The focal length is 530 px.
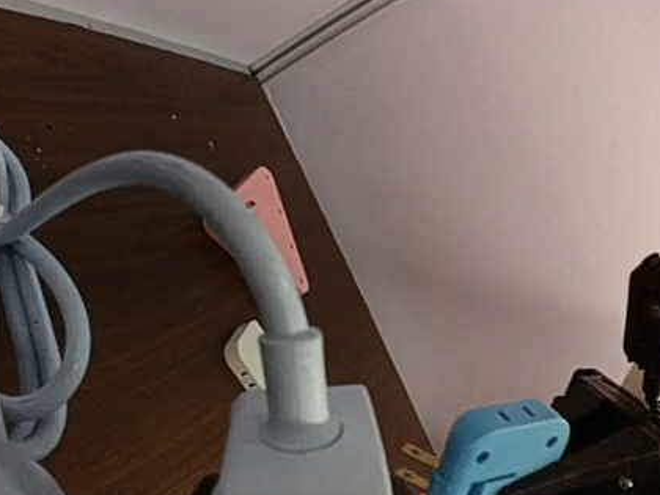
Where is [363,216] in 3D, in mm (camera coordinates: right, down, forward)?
(51, -48, 804)

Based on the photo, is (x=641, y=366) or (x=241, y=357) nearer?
(x=641, y=366)

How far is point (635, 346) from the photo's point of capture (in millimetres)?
220

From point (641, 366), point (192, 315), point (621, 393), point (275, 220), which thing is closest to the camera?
point (641, 366)

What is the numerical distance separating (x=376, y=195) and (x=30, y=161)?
543mm

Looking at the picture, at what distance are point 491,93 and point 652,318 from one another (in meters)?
0.583

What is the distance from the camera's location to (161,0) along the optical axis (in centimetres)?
52.4

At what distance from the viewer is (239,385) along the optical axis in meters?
0.440

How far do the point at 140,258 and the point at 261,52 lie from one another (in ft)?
1.633

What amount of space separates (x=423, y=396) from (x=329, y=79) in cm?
51.7

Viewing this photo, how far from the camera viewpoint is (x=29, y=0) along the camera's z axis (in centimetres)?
39.0

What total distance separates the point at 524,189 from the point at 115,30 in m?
0.572

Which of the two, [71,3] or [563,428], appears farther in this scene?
[71,3]

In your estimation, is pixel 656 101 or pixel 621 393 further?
pixel 656 101

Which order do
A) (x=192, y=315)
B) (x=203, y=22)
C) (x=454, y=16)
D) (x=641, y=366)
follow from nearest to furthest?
(x=641, y=366) < (x=192, y=315) < (x=203, y=22) < (x=454, y=16)

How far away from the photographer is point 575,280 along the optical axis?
70.9 cm

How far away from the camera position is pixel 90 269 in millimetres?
346

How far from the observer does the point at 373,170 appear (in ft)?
2.601

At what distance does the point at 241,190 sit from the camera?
1.700 ft

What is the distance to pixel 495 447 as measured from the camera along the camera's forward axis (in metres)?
0.185

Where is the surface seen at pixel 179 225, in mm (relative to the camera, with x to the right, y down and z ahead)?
(-134, -19, 461)

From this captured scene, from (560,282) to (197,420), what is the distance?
555mm

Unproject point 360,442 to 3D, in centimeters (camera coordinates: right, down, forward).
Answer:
(0.5, 3.2, 8.4)
